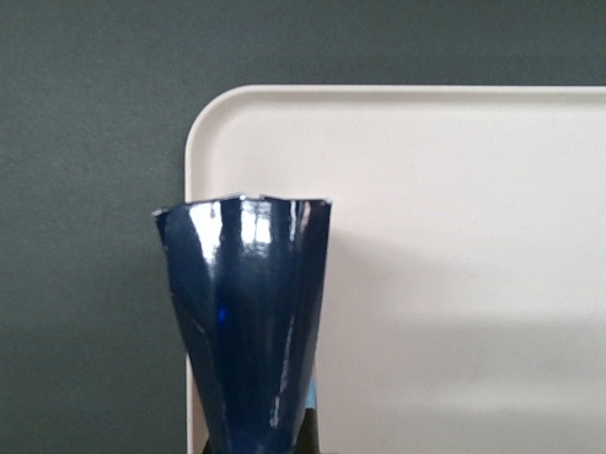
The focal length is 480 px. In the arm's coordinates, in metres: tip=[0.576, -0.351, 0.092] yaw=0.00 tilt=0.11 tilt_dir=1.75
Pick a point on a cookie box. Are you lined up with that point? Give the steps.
Cookie box: at (247, 329)
Where the gripper would land: (261, 426)
Offset right in the picture ≈ 0.002 m
Offset up in the picture ≈ 0.042 m
Picture right, in the arm's axes = (cos(yaw), sin(yaw)) = (cos(0.00), sin(0.00)) = (1.000, 0.000)
Picture up, in the arm's axes = (-sin(yaw), cos(yaw)) = (0.000, 1.000)
Move = offset right · picture right + offset up · picture up = 0.002 · (1.000, 0.000) + 0.042 · (0.000, 1.000) = (0.002, 0.042) m
Goal = tip + move = (0.576, -0.351) + (0.002, 0.042) = (0.578, -0.309) m
Length of the move = √(0.002² + 0.042²) = 0.042 m
Lined up (within 0.02 m)? 0.042 ≥ 0.02, so no
